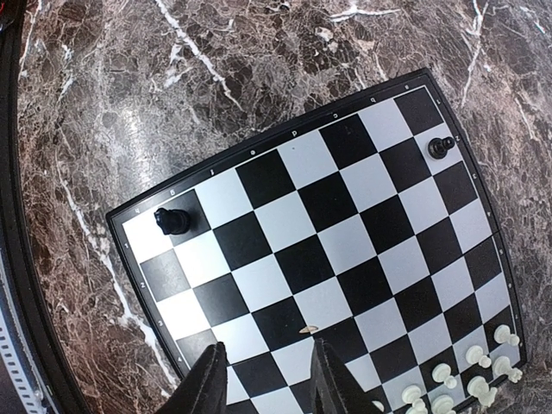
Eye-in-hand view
| the black chessman @ [173, 222] aperture needed | 1.6 centimetres |
| Distance (the black chessman @ [173, 222], the pawn @ [503, 366]) | 28.8 centimetres |
| sensor-to-pawn @ [503, 366] distance | 16.9 centimetres |
